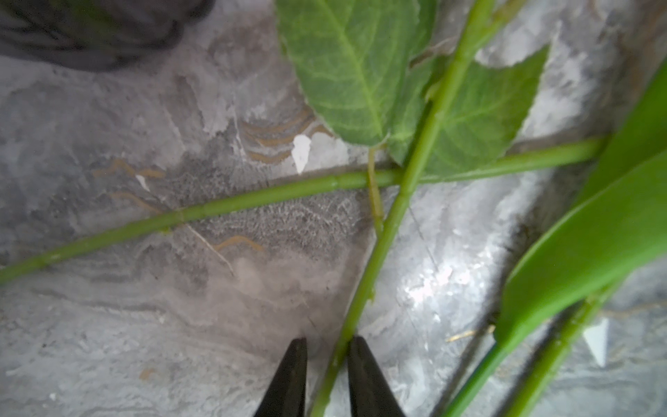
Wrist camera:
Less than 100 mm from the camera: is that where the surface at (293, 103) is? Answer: yes
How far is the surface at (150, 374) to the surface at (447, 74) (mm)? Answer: about 157 mm
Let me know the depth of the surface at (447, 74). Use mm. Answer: about 68 mm
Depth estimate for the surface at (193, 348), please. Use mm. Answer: about 99 mm
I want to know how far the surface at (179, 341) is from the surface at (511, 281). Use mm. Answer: about 132 mm
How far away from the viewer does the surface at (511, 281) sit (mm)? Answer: about 83 mm
